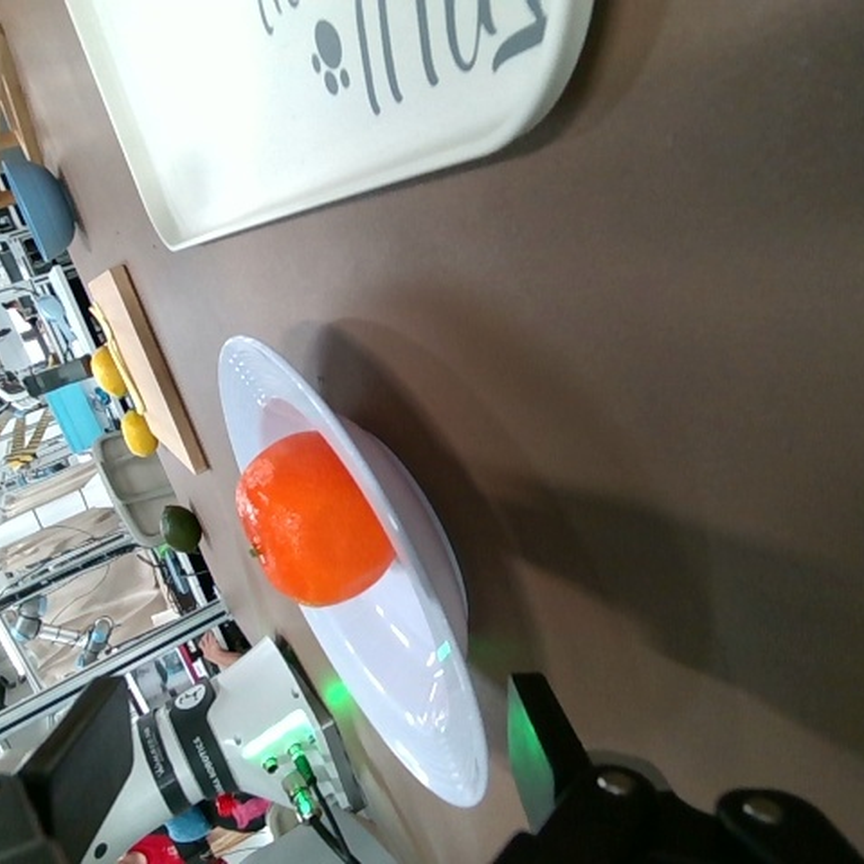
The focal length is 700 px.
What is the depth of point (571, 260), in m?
0.149
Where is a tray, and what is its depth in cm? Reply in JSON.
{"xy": [260, 112], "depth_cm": 25.1}
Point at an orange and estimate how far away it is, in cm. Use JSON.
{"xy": [319, 540], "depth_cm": 26.2}
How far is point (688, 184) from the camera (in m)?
0.117
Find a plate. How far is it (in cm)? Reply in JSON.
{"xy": [391, 639], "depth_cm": 34.4}
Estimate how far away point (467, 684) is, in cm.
21.1
